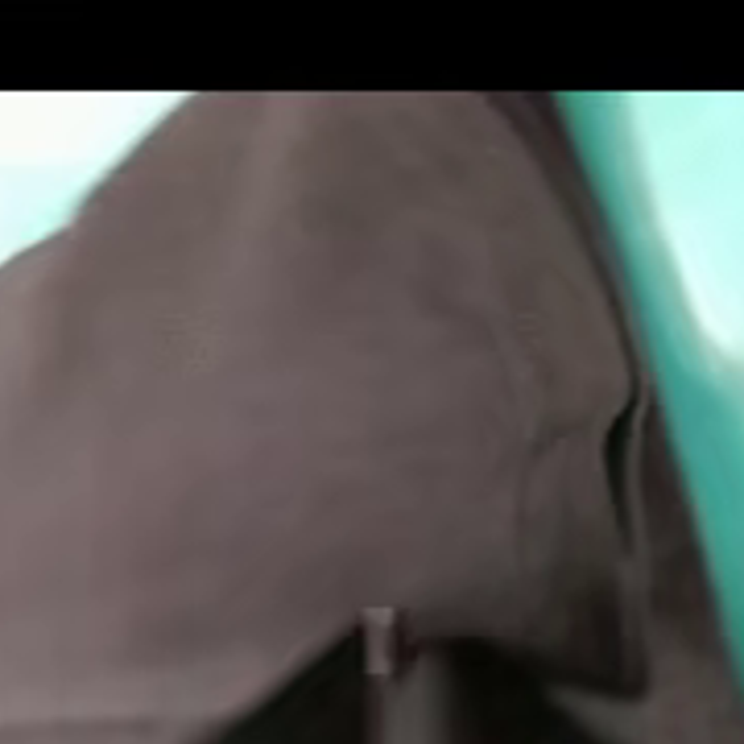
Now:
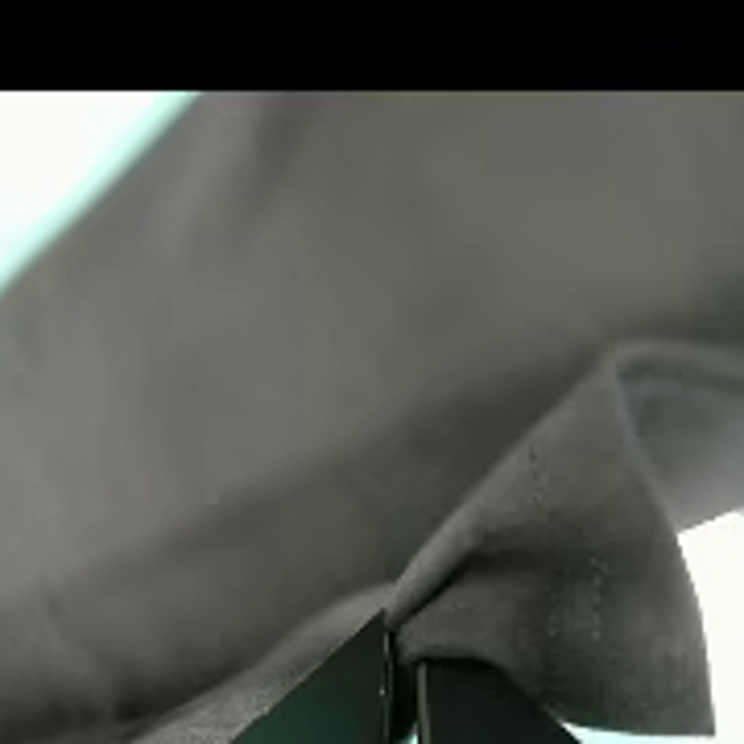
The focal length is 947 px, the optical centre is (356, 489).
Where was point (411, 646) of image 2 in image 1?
on the gripper
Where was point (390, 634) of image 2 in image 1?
on the gripper
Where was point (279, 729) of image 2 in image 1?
on the gripper
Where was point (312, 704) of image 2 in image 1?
on the gripper
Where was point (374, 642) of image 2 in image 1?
on the gripper
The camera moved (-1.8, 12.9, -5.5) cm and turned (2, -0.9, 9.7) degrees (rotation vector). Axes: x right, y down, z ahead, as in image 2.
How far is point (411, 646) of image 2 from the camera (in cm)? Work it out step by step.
Match in image 1: it moves with the camera, so can't triangulate
Estimated depth ≈ 14.9 cm
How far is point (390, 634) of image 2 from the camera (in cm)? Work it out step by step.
Match in image 1: it moves with the camera, so can't triangulate
Estimated depth ≈ 15.3 cm
